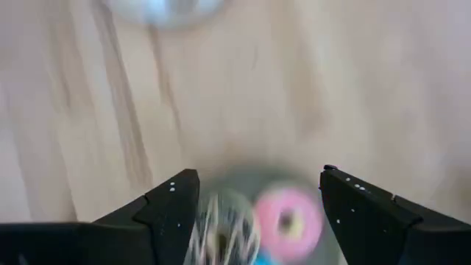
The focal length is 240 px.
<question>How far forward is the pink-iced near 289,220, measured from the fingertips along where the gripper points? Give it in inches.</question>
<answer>Looks like 5.4 in.</answer>
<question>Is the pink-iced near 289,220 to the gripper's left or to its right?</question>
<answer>Right, that's it.</answer>
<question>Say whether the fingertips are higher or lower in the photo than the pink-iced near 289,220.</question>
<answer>The fingertips are higher in the photo.</answer>
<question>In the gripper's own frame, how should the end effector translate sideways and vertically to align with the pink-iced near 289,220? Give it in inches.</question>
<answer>You'd move 2.1 in right and 5.7 in down.</answer>
